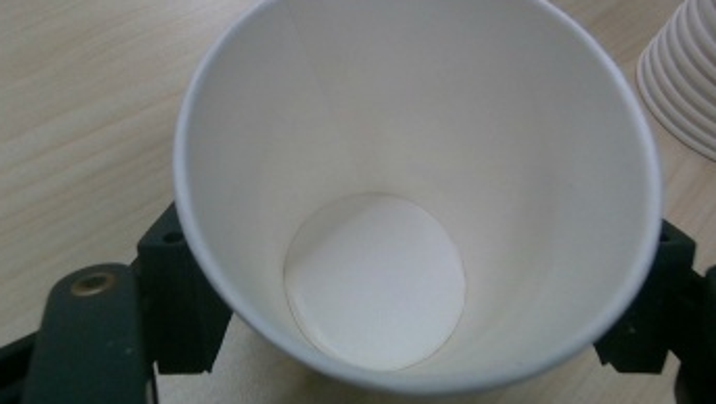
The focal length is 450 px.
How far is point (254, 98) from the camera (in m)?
0.080
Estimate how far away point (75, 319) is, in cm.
5.9
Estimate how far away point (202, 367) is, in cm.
7.5
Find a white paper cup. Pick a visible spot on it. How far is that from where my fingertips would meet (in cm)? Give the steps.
Where the fingertips would meet: at (388, 186), depth ≈ 11.2 cm
White paper cup: at (417, 155), depth ≈ 10.9 cm
Ahead = object depth − fingertip depth = 10.9 − 11.2 = -0.3 cm
Right of the fingertips ≈ 0.7 cm
Down from the fingertips ≈ -0.8 cm
Distance = √(ahead² + right² + down²) = √((-0.3)² + 0.7² + (-0.8)²) = 1.1 cm
